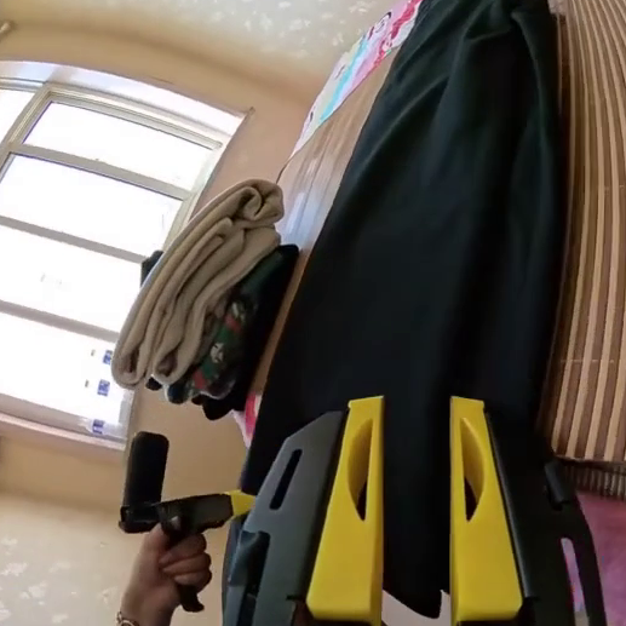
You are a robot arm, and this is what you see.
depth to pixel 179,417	1579 millimeters
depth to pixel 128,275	1672 millimeters
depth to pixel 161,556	287 millimeters
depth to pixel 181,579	277 millimeters
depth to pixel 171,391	515 millimeters
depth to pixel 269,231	576 millimeters
